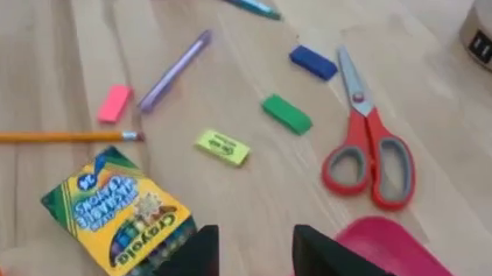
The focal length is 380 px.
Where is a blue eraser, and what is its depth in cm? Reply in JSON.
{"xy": [303, 56], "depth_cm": 38.9}
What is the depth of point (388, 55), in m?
0.394
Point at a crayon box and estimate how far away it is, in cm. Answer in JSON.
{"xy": [127, 220], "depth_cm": 27.6}
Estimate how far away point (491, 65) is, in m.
0.370
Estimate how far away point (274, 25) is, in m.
0.427
